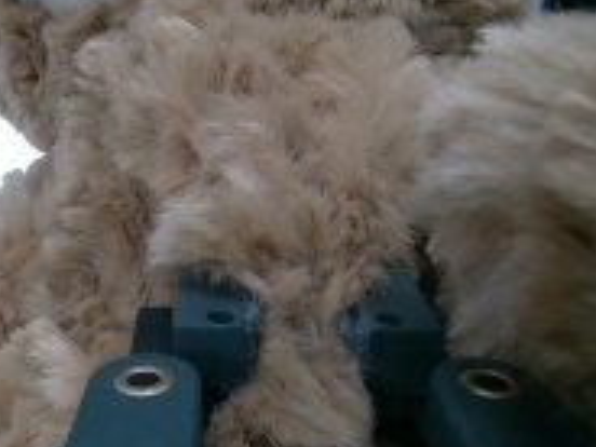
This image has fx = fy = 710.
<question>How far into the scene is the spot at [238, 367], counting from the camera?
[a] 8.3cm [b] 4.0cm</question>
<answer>[a]</answer>
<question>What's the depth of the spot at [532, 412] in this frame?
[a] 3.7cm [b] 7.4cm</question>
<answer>[b]</answer>
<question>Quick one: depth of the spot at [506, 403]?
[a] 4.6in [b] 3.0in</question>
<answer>[b]</answer>
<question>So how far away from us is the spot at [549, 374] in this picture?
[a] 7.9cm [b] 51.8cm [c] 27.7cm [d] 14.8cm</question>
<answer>[a]</answer>
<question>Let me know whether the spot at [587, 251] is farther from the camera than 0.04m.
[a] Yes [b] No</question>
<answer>[a]</answer>
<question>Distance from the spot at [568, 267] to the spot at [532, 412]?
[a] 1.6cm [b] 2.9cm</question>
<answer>[a]</answer>
